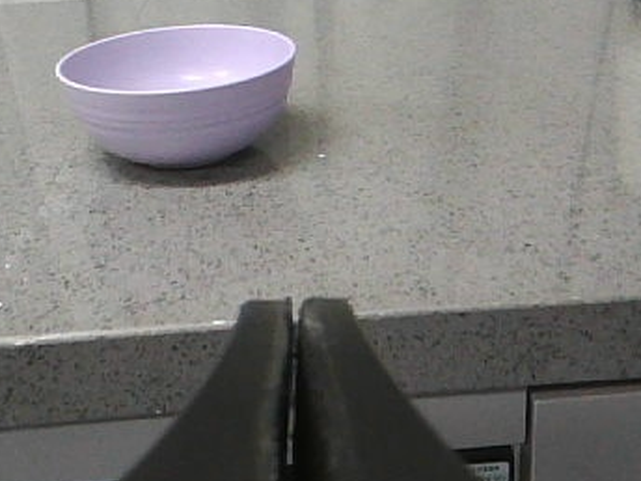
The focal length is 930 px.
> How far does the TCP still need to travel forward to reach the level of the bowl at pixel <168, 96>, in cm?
Around 33.7 centimeters
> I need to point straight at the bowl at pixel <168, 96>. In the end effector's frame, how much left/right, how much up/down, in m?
Left 0.060 meters and down 0.074 meters
